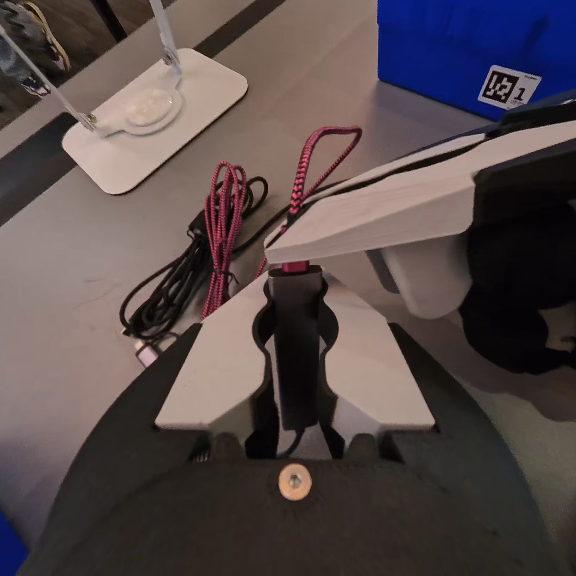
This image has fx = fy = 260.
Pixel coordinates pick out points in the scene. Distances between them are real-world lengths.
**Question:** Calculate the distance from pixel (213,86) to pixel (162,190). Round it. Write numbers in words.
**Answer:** Sixteen centimetres.

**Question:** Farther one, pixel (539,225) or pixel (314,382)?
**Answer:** Pixel (314,382).

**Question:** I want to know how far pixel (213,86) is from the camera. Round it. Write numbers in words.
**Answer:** Thirty-six centimetres.

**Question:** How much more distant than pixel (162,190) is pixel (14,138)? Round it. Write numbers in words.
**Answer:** Nine centimetres.

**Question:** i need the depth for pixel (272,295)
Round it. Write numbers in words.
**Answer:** Eleven centimetres.

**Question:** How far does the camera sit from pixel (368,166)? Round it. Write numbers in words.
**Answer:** Twenty-seven centimetres.

